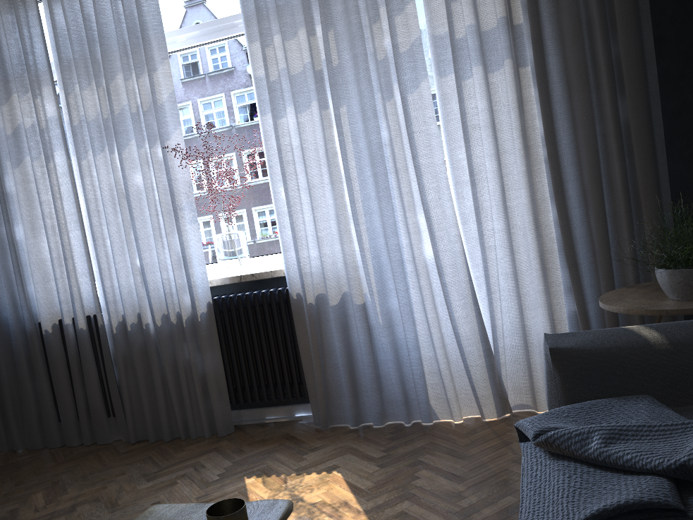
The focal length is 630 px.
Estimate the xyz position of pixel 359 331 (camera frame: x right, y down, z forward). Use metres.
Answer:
(0.07, 0.35, 3.08)

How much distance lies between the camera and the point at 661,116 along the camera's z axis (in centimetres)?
275

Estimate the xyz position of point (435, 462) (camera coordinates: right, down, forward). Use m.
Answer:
(0.37, 0.83, 2.56)

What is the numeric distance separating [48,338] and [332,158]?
6.38 ft

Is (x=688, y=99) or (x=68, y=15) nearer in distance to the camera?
(x=688, y=99)

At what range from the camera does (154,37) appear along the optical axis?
321cm

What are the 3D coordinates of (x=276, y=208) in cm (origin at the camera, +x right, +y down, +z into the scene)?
(-35, -26, 316)

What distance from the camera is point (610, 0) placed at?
2.74 meters

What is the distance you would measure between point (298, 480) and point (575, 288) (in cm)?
149

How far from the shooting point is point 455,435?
9.26 ft

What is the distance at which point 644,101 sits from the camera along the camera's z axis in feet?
8.87

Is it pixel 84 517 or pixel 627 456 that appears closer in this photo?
pixel 627 456

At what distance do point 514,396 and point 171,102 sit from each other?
7.46 ft

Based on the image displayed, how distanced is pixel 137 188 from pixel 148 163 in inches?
5.9

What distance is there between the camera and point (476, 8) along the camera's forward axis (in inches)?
111

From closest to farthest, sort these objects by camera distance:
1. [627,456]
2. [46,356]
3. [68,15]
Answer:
[627,456], [68,15], [46,356]

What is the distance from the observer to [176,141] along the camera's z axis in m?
3.25

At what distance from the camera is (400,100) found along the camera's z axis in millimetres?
2975

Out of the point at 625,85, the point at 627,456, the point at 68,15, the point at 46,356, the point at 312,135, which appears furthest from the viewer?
the point at 46,356

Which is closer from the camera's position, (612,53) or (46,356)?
(612,53)

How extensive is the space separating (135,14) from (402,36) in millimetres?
1415

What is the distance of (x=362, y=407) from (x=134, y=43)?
2191mm

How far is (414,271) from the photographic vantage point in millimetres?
3000
